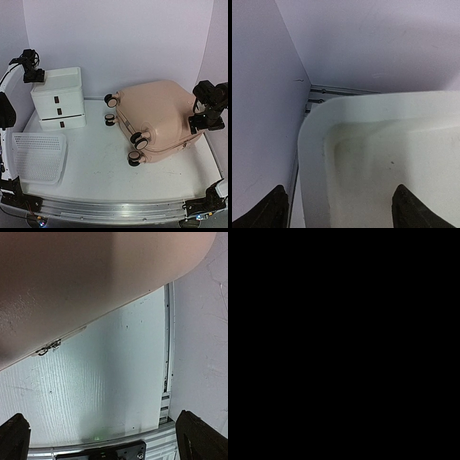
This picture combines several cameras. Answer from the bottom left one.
Checking alignment with the metal rail at (167, 365): does the arm go left or right? Answer: right
In the left-right direction, how far is the pink shell at (43, 277) from the fingers? Answer: left: 26 millimetres
Is the metal rail at (167, 365) beyond where the jaws end up after a 100 millimetres advance along their pointing direction? Yes or no? Answer: yes
how far ahead along the gripper direction is the pink shell at (43, 277) Answer: 13 millimetres
How far is the pink shell at (43, 277) from the tool's pointing line, up or down, in the wrist camera image? Answer: up: 78 millimetres
